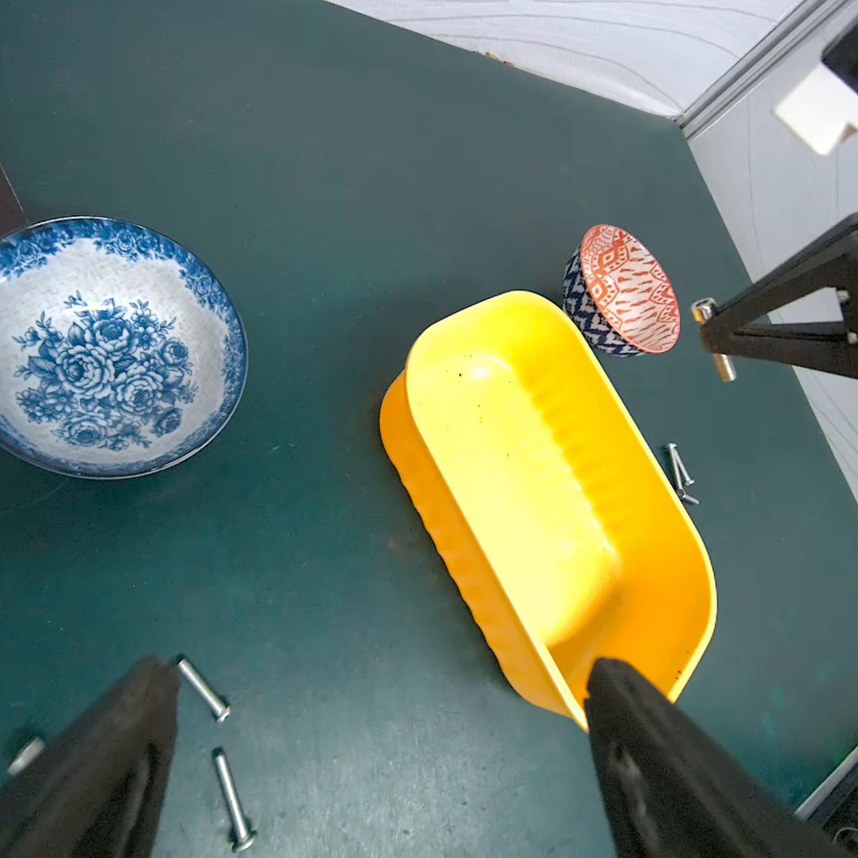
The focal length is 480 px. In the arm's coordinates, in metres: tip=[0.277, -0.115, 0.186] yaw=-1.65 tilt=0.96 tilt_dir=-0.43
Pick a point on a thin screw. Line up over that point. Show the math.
Thin screw: pixel (217, 701)
Spot straight below the gripper: (232, 657)
Gap right in the image: about -0.006 m
Gap up in the image: about -0.018 m
Image right, in the arm's axes = (cos(yaw), sin(yaw)) = (cos(-1.65), sin(-1.65)) = (-0.079, -0.997)
Image up, in the arm's axes = (-sin(yaw), cos(yaw)) = (0.997, -0.079)
Move = gap right * image right + gap up * image up = -0.006 * (-0.079, -0.997) + (-0.018) * (0.997, -0.079) = (-0.017, 0.007) m
Goal = tip + move = (0.277, -0.115) + (-0.017, 0.007) = (0.260, -0.108) m
Distance to move = sqrt((-0.017)^2 + 0.007^2) = 0.018 m
Lined up before the move (within 0.02 m)? 0.018 < 0.02, so yes
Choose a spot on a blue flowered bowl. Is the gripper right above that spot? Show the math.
Blue flowered bowl: pixel (98, 344)
Spot straight below the gripper: (232, 657)
Gap right in the image: about -0.086 m
Gap up in the image: about 0.139 m
Image right, in the arm's axes = (cos(yaw), sin(yaw)) = (cos(-1.65), sin(-1.65)) = (-0.079, -0.997)
Image up, in the arm's axes = (-sin(yaw), cos(yaw)) = (0.997, -0.079)
Move = gap right * image right + gap up * image up = -0.086 * (-0.079, -0.997) + 0.139 * (0.997, -0.079) = (0.145, 0.075) m
Goal = tip + move = (0.277, -0.115) + (0.145, 0.075) = (0.422, -0.040) m
Distance to move = sqrt(0.145^2 + 0.075^2) = 0.163 m
Lined up (within 0.02 m)? 0.163 >= 0.02, so no
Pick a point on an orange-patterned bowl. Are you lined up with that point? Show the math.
Orange-patterned bowl: pixel (641, 311)
Spot straight below the gripper: (232, 657)
Gap right in the image: about 0.325 m
Gap up in the image: about 0.264 m
Image right, in the arm's axes = (cos(yaw), sin(yaw)) = (cos(-1.65), sin(-1.65)) = (-0.079, -0.997)
Image up, in the arm's axes = (-sin(yaw), cos(yaw)) = (0.997, -0.079)
Move = gap right * image right + gap up * image up = 0.325 * (-0.079, -0.997) + 0.264 * (0.997, -0.079) = (0.238, -0.345) m
Goal = tip + move = (0.277, -0.115) + (0.238, -0.345) = (0.515, -0.460) m
Distance to move = sqrt(0.238^2 + (-0.345)^2) = 0.419 m
Lined up (within 0.02 m)? 0.419 >= 0.02, so no
